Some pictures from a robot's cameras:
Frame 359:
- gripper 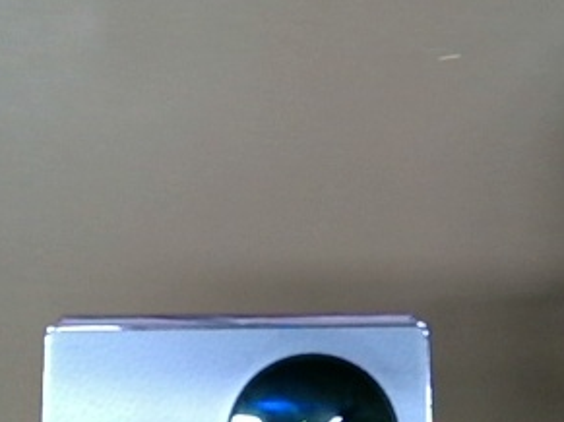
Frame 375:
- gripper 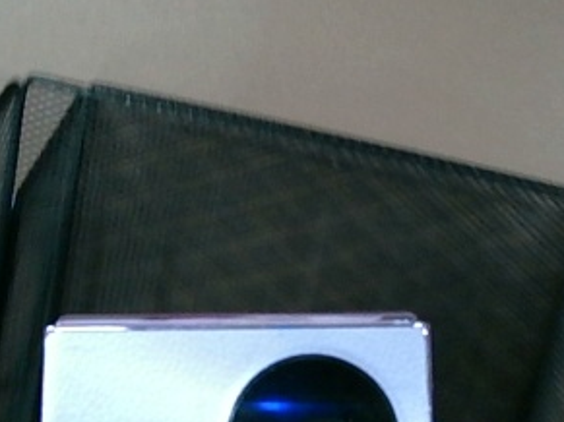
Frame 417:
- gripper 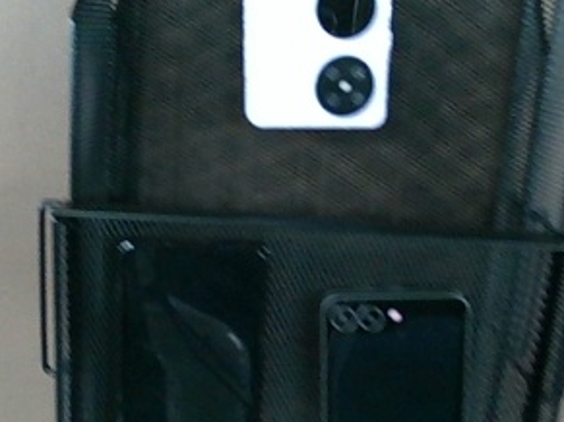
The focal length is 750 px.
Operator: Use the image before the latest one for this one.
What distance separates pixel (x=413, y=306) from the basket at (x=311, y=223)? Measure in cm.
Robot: Approx. 6.3 cm
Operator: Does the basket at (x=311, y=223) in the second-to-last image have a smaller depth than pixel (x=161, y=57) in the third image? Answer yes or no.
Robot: Yes
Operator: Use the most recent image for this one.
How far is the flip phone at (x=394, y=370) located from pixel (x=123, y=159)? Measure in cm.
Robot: Approx. 22.0 cm
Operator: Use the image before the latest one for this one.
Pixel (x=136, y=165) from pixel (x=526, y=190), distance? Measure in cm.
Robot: Approx. 18.0 cm
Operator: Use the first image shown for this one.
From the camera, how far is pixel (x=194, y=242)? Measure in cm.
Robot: Approx. 42.0 cm
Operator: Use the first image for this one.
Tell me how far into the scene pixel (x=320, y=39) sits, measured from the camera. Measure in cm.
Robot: Approx. 41.6 cm
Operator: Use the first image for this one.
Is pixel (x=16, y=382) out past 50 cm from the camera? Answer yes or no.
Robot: No
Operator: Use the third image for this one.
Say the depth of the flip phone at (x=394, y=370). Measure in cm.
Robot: Approx. 36.5 cm
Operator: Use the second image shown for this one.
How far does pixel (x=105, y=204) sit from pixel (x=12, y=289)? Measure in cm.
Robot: Approx. 6.2 cm
